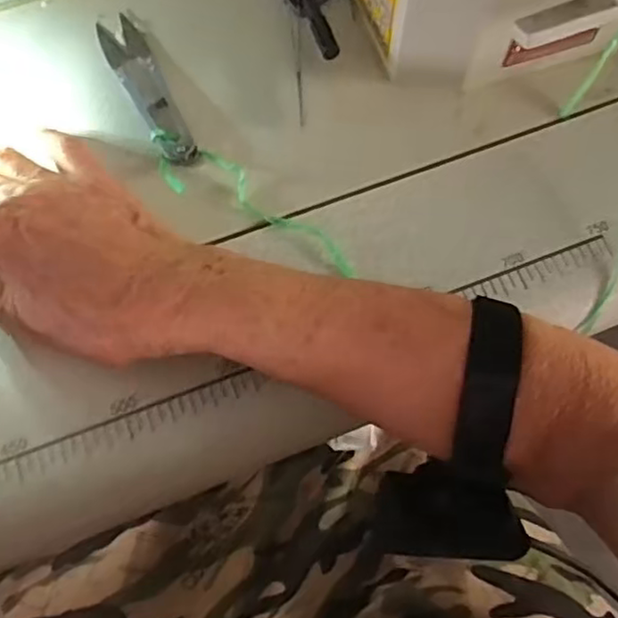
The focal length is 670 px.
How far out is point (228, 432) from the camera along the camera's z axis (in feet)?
1.017

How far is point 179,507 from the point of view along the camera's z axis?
1.878 ft

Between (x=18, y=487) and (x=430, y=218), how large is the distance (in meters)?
0.226

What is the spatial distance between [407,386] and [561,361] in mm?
62

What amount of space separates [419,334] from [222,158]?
149 mm

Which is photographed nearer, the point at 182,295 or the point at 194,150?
the point at 182,295

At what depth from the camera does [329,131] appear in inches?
13.94

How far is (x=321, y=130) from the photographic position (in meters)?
0.354

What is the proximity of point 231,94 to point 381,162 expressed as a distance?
3.48 inches

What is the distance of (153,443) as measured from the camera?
0.310 m

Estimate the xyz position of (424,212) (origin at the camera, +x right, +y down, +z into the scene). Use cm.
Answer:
(5.8, -4.9, 33.6)

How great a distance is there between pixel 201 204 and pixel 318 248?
2.44 inches

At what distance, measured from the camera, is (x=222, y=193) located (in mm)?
342

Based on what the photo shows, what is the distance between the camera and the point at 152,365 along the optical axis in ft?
1.040

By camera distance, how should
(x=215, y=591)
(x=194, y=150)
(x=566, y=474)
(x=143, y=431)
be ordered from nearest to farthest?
(x=566, y=474)
(x=143, y=431)
(x=194, y=150)
(x=215, y=591)

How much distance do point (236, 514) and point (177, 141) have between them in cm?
34.4

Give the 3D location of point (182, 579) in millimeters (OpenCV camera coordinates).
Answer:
(-97, 209, 534)

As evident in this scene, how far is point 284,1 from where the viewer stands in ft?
1.222

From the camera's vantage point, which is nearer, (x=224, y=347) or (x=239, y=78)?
(x=224, y=347)

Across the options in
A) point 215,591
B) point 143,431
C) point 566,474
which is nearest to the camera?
point 566,474

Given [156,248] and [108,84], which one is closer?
[156,248]

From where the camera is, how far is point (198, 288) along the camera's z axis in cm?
27.8

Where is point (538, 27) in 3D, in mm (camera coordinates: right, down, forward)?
(100, -123, 285)
